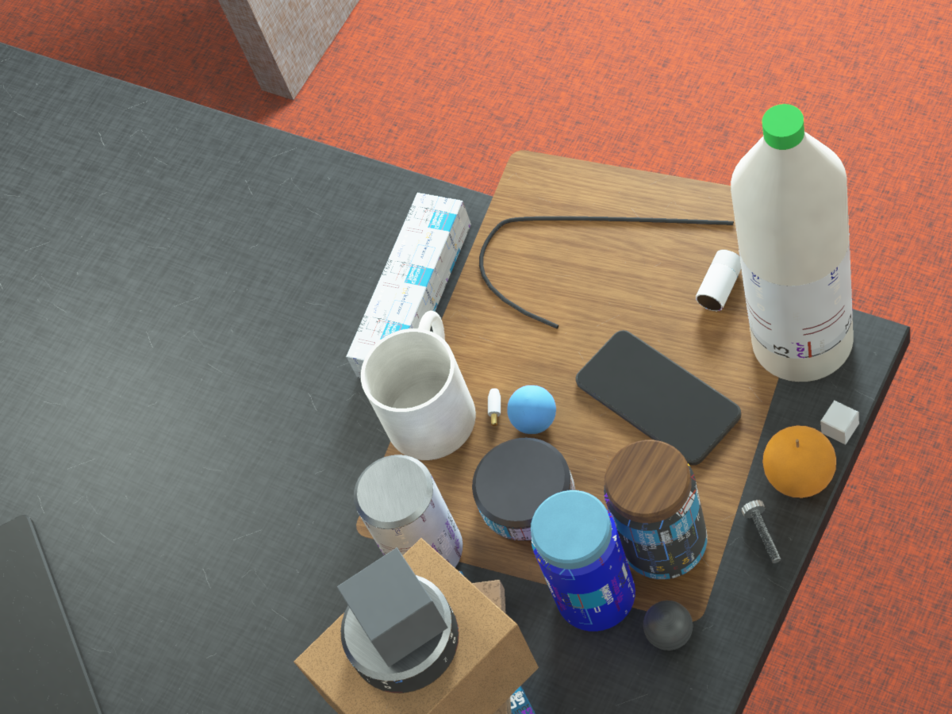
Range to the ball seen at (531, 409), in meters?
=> The camera sees the ball seen at (531, 409) at a depth of 1.51 m.
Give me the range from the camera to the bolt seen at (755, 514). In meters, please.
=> The bolt seen at (755, 514) lies at roughly 1.44 m from the camera.
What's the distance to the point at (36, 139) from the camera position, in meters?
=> The photo places the point at (36, 139) at a depth of 1.84 m.
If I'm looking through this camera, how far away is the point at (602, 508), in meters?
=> Relative to the camera, the point at (602, 508) sits at a depth of 1.33 m.
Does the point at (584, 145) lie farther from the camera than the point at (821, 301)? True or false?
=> True
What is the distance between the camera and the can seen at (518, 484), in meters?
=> Seen from the camera, the can seen at (518, 484) lies at a depth of 1.48 m.
